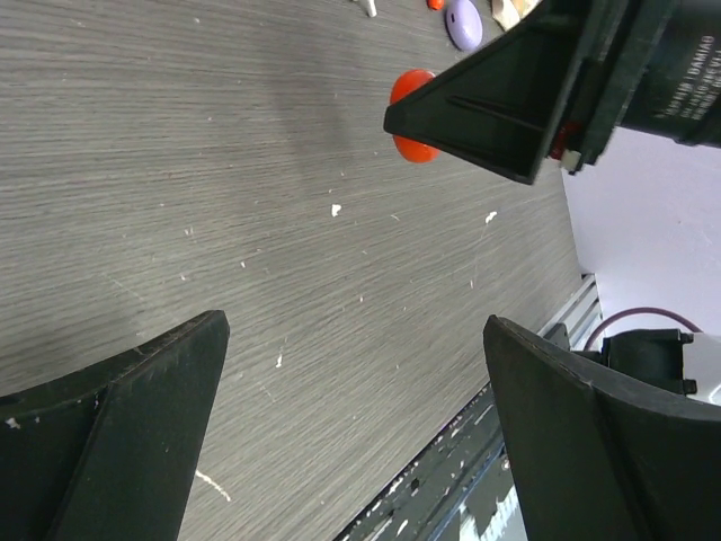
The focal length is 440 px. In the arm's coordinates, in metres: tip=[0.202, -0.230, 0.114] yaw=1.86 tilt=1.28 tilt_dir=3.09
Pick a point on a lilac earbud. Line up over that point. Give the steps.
Lilac earbud: at (464, 25)
Spot straight below the gripper: (202, 338)
Gap right in the image ~ 0.225 m
Gap up in the image ~ 0.322 m
Image right, in the arm's axes = (cos(yaw), sin(yaw)) = (cos(1.86), sin(1.86)) = (-0.285, 0.958)
Image up, in the arm's axes = (-sin(yaw), cos(yaw)) = (-0.958, -0.285)
Move = gap right * image right + gap up * image up = 0.225 * (-0.285, 0.958) + 0.322 * (-0.958, -0.285) = (-0.373, 0.124) m
Target = tip + move = (0.202, -0.230) + (-0.373, 0.124) = (-0.171, -0.106) m
Distance to move = sqrt((-0.373)**2 + 0.124**2) = 0.393 m
Already lined up (within 0.02 m)? 0.393 >= 0.02, so no
